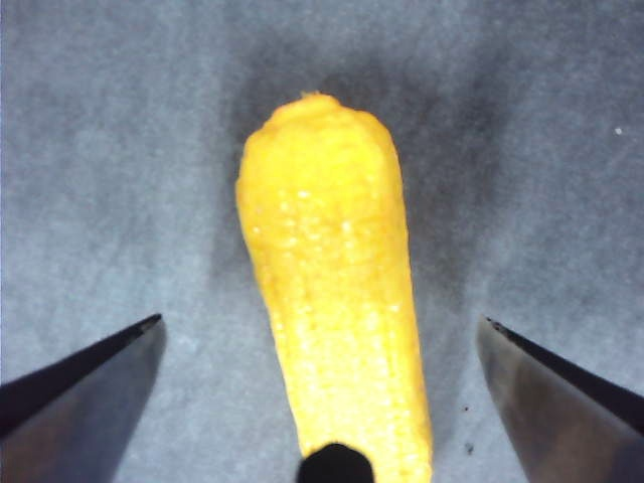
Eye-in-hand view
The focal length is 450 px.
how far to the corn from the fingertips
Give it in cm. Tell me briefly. It's 2.7 cm.
